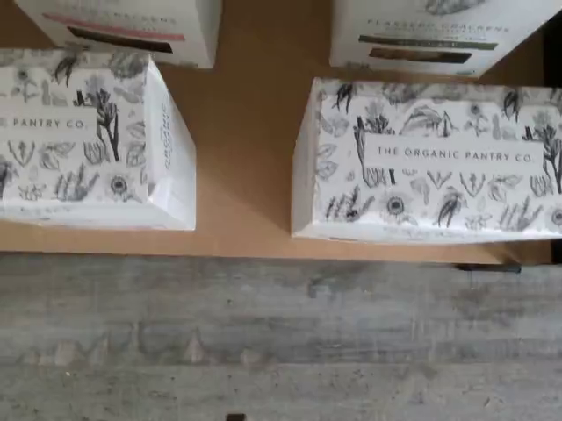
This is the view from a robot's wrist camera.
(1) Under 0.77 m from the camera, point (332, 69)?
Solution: yes
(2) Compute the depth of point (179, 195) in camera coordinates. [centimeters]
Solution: 30.6 cm
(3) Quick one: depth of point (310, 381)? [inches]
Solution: 18.5 in
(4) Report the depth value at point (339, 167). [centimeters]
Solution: 22.5 cm
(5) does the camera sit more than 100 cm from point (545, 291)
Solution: no
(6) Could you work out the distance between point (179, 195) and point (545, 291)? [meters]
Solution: 0.364 m
